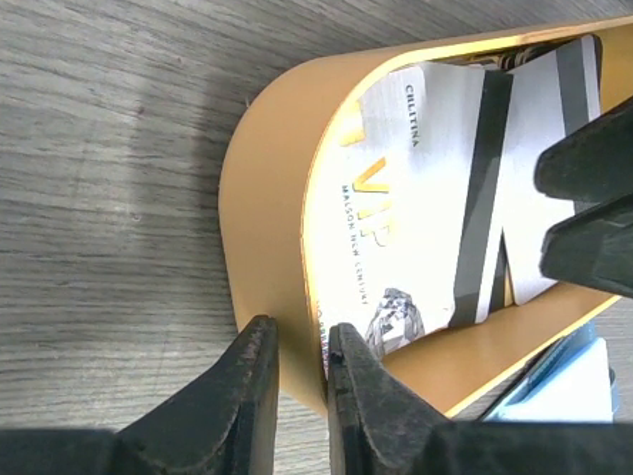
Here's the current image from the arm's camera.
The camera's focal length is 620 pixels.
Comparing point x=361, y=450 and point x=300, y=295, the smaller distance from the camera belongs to point x=361, y=450.
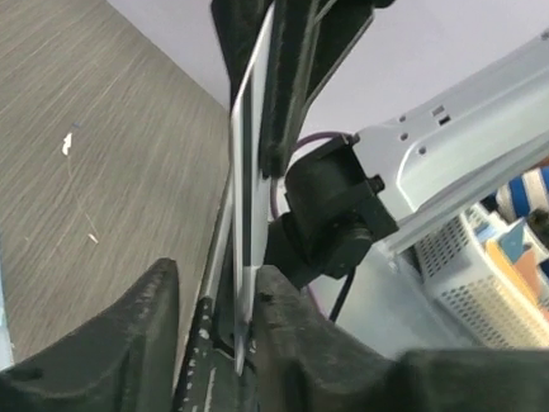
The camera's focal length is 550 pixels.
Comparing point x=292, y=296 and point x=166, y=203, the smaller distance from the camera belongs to point x=292, y=296.
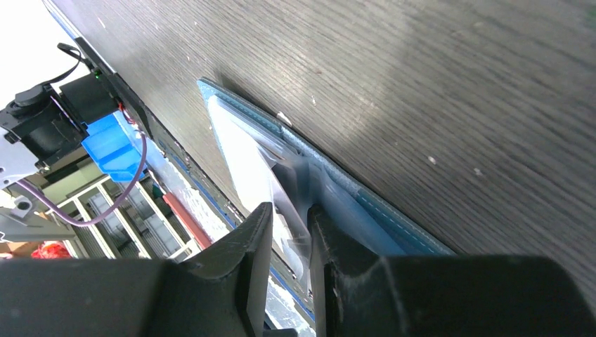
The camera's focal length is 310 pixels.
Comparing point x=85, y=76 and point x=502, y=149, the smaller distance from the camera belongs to point x=502, y=149.
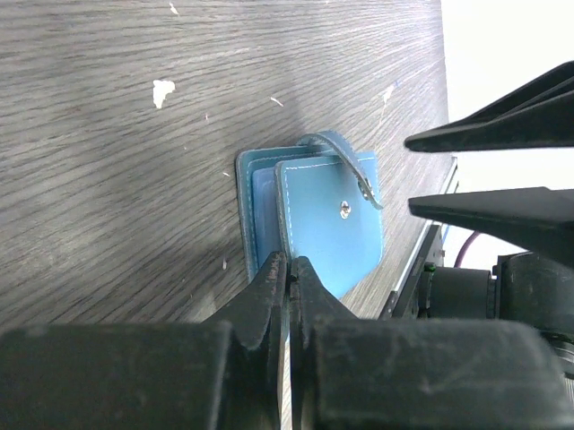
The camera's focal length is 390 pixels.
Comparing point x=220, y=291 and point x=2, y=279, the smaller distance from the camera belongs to point x=2, y=279.
